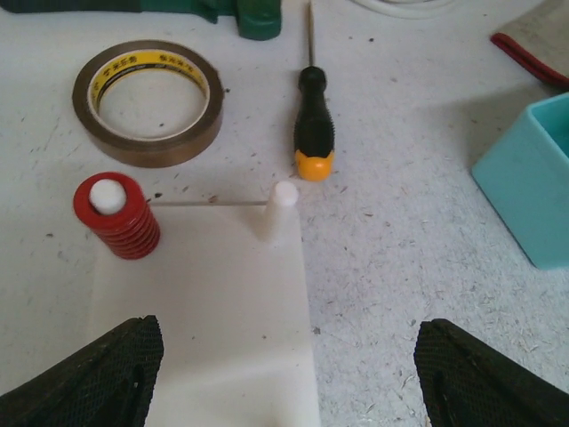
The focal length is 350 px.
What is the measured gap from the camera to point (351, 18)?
334 mm

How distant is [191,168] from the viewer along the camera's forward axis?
0.24 meters

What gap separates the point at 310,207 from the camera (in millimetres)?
247

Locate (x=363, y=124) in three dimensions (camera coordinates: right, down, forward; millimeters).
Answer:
(60, -76, 285)

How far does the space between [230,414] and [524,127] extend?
24.6 centimetres

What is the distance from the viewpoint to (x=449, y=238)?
256 millimetres

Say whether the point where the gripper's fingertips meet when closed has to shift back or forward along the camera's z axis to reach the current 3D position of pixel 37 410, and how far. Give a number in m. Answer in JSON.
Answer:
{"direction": "back", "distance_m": 0.044}

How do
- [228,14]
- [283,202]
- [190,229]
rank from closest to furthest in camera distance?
[283,202], [190,229], [228,14]

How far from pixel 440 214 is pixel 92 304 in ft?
0.78

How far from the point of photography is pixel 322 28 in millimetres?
321

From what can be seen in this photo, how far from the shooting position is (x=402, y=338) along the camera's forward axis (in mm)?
221

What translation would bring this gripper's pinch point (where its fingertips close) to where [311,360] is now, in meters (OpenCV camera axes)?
(0.011, 0.045, 0.096)

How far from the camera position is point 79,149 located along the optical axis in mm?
234

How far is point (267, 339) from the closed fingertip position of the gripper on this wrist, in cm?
10.4

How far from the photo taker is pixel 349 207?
252 mm

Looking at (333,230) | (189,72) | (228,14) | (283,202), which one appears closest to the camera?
(283,202)

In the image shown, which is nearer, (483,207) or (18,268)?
(18,268)

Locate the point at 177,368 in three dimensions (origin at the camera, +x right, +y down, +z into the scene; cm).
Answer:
(-5.9, 7.9, 18.0)

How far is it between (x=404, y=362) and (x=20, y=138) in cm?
29.1

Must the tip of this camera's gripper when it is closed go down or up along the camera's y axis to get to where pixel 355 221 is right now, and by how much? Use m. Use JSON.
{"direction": "up", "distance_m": 0.031}

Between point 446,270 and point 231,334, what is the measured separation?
0.16 m

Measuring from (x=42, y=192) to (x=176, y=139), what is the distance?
9.1 centimetres

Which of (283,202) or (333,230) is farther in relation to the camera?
(333,230)

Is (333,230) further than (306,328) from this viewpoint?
Yes

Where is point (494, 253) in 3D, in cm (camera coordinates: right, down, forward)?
(15.3, 2.7, 25.7)

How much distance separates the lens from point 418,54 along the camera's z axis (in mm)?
329

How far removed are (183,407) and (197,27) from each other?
288mm
